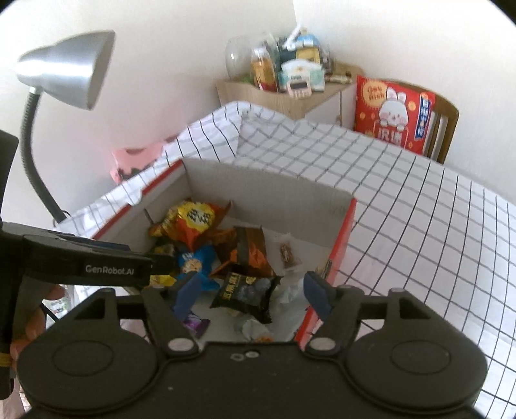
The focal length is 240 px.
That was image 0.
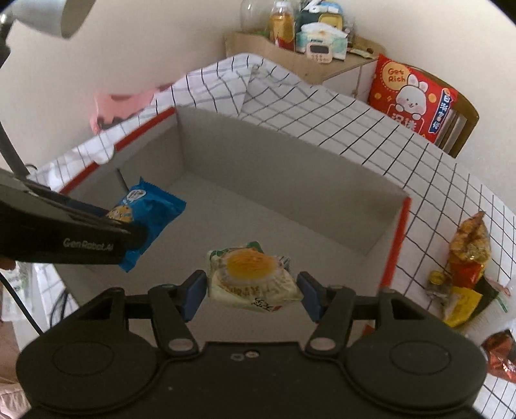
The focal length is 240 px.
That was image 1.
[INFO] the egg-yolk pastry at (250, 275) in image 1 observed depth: 13 centimetres
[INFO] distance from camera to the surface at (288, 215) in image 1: 28 centimetres
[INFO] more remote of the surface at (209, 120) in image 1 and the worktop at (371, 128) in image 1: The worktop at (371, 128) in image 1
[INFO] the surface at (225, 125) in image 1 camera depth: 24 centimetres
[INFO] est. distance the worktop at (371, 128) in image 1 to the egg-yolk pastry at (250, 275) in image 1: 41 centimetres
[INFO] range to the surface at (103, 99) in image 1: 43 centimetres
